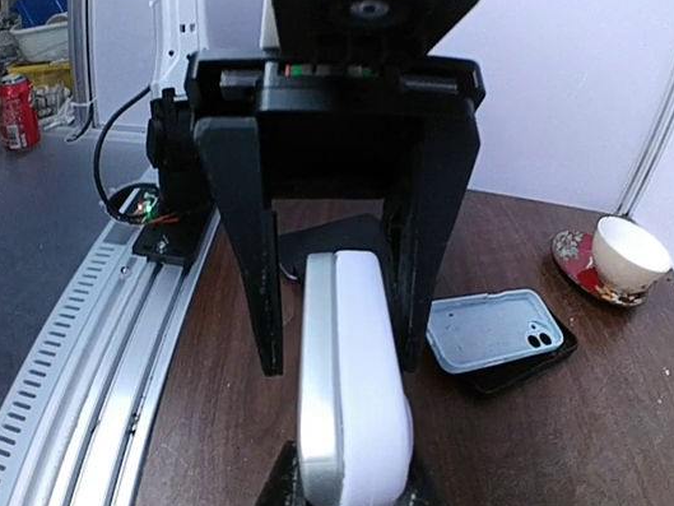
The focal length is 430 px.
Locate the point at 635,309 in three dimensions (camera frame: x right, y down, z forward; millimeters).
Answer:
(391, 79, 473)

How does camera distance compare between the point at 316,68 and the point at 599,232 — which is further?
the point at 599,232

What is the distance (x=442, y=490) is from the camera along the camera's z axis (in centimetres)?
27.9

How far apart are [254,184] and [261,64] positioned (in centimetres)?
4.2

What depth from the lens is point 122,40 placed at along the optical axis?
55.4 centimetres

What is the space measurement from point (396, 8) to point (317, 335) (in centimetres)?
6.9

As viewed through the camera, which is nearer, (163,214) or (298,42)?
(298,42)

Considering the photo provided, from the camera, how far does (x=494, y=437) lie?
31.8 cm

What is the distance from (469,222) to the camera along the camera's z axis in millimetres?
575

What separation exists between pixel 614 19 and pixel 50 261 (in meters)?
0.85

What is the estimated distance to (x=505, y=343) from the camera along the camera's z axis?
387 millimetres

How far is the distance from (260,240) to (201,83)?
5.7 centimetres

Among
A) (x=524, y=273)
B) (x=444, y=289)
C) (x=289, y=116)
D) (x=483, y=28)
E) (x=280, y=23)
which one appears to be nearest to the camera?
(x=280, y=23)

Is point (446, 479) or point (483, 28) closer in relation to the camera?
point (446, 479)

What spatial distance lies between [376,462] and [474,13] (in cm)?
62.5

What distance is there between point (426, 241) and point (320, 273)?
0.124 feet

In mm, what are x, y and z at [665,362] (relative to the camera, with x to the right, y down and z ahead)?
(391, 137, 402)

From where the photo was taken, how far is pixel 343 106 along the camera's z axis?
0.407 ft

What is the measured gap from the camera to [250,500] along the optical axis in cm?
25.2

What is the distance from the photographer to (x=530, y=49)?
22.02 inches

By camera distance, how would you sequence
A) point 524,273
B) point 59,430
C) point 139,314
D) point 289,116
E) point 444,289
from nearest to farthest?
point 289,116
point 59,430
point 139,314
point 444,289
point 524,273

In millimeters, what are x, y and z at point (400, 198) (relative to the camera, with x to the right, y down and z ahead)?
(23, -19, 152)

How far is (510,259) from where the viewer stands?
0.52 metres
